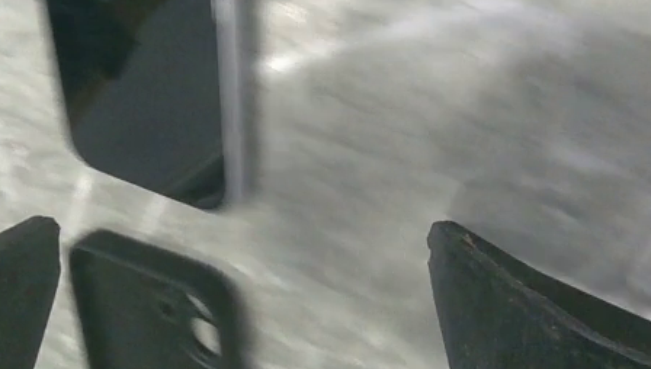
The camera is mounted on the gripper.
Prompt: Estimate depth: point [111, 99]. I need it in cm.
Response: 19.2 cm

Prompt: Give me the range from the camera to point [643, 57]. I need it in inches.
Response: 4.9 in

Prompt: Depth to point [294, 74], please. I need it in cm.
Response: 16.2 cm

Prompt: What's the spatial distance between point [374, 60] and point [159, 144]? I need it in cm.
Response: 7.6 cm

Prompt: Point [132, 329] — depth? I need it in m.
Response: 0.248 m

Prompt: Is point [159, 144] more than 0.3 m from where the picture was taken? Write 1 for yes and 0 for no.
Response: 0

